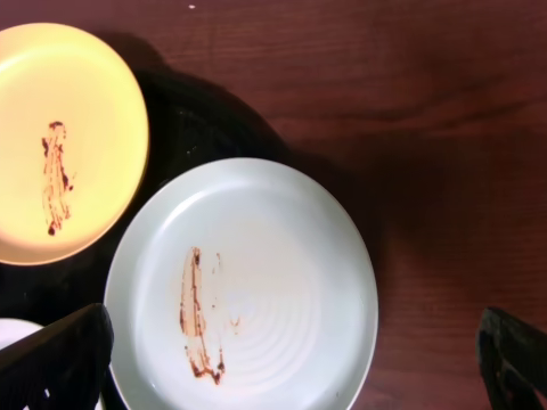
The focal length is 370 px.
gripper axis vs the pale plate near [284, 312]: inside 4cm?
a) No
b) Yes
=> a
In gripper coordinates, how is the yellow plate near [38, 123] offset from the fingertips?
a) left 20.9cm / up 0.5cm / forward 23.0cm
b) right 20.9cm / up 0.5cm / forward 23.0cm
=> a
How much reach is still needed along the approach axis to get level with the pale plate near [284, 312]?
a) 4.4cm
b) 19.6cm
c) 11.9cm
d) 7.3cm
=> c
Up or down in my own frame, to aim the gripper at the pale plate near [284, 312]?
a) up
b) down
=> b
